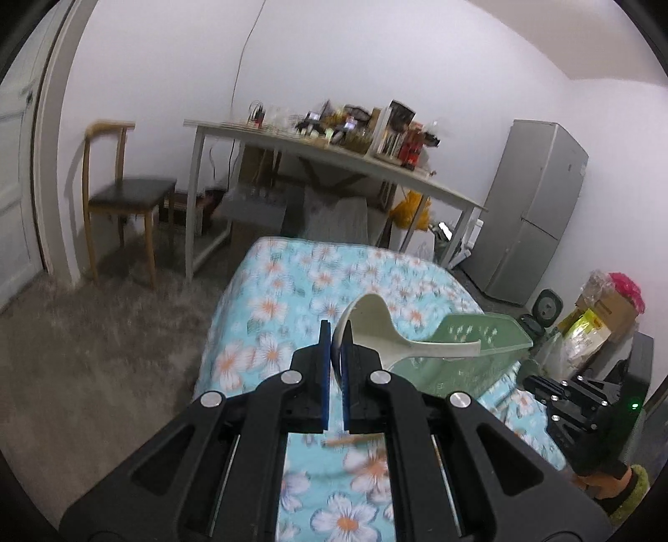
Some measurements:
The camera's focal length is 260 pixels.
<question>Which one is more distant from the lens: point x=380, y=419 or point x=282, y=124?</question>
<answer>Point x=282, y=124</answer>
<question>Less than 3 metres from the camera: is that where point x=200, y=287 is? Answer yes or no.</question>
<answer>Yes</answer>
<question>What's the range from the camera to point x=330, y=230?</question>
<answer>1.37 metres</answer>
<question>What's the depth to point x=292, y=157?</question>
<answer>1.87 metres</answer>
<question>How far away from the viewer does point x=154, y=354 sit?</question>
<answer>0.70 metres</answer>
<question>How far off is point x=537, y=274 from whoever took this picture?</question>
<answer>1.83 metres</answer>
<question>Any idea how far point x=537, y=274 is from point x=200, y=287?</question>
<answer>2.61 metres</answer>
